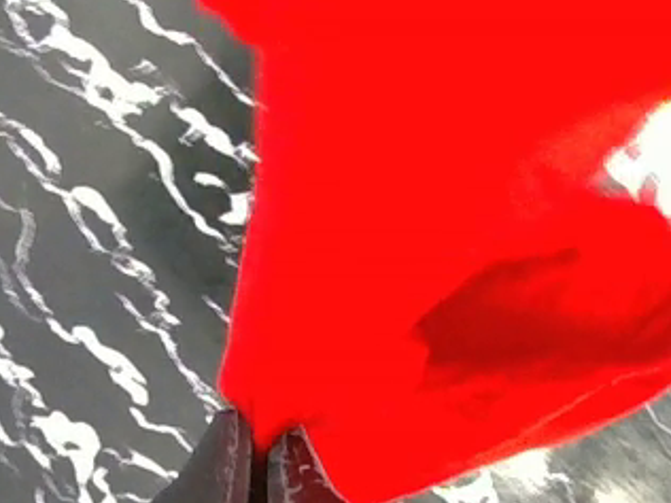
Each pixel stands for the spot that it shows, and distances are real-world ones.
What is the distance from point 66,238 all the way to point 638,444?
0.965ft

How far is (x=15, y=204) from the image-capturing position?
0.431 m

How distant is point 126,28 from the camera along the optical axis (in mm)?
404

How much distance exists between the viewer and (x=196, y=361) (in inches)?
16.35

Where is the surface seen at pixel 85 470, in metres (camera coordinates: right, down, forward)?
(-0.138, 0.120, 0.439)

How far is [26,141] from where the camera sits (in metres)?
0.425

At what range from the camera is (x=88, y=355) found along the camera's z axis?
43.0 centimetres

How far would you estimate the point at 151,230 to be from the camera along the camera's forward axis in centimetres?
41.3

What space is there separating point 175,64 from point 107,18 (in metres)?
0.043

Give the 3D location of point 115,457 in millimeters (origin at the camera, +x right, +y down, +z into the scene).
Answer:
(-119, 111, 434)

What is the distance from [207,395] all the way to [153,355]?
3.5cm

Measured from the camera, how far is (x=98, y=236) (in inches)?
16.57

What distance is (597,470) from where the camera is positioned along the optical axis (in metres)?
0.373

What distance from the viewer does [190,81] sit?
399 millimetres

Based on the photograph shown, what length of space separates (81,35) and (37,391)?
190 mm

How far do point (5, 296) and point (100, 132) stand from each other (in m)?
0.107

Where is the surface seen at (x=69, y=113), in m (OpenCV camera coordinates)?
(-0.135, -0.070, 0.417)
